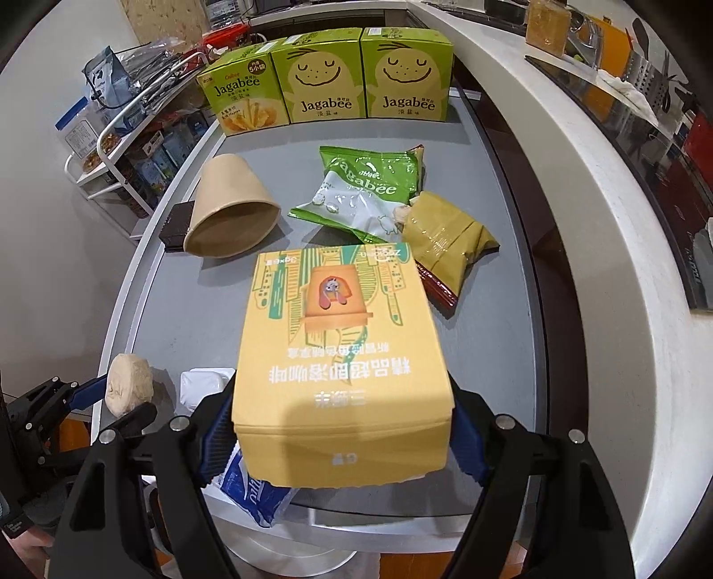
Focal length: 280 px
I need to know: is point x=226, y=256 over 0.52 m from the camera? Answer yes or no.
no

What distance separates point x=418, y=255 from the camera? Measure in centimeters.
The camera is 17.7 cm from point x=418, y=255.

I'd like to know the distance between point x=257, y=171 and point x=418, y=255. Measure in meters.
0.211 m

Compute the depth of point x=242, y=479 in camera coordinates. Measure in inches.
5.0 in or so.

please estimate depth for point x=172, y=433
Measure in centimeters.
6.4 cm.

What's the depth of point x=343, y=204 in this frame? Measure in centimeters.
19.6 cm from the camera.

